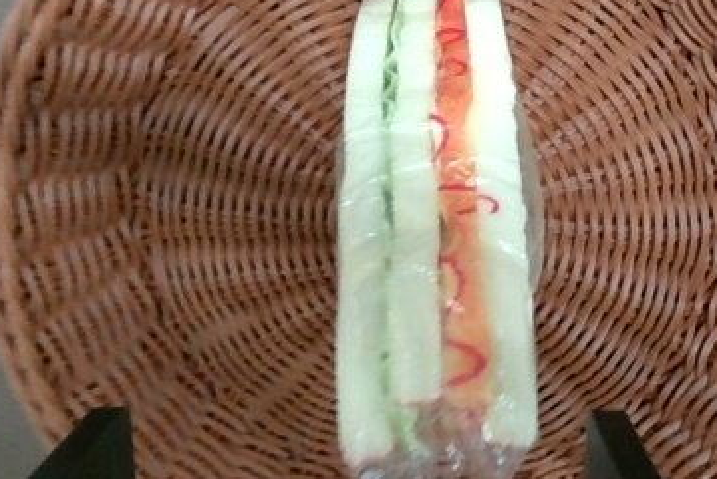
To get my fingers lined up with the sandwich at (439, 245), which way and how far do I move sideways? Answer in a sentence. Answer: The lateral move that lines the hand up with the sandwich at (439, 245) is 1.7 cm to the right.
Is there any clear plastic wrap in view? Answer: Yes, there is clear plastic wrap in view.
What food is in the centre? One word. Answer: Sandwich
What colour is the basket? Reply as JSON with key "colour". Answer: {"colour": "brown"}
